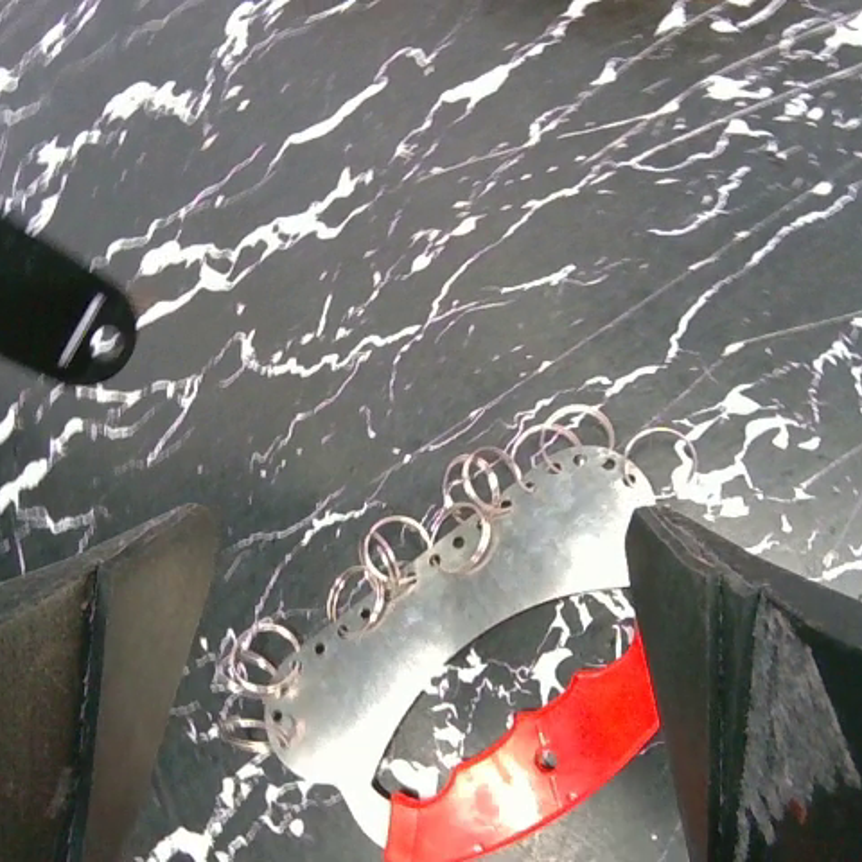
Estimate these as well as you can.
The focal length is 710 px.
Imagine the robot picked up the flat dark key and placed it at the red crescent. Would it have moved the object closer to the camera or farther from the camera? farther
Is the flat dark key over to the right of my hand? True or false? false
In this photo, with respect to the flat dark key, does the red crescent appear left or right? right
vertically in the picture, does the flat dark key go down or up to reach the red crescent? down
